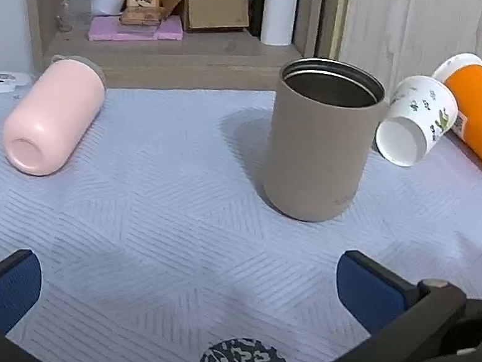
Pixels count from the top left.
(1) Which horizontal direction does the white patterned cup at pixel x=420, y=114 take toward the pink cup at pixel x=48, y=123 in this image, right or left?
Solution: left
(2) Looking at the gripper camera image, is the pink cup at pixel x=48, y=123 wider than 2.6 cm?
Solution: yes
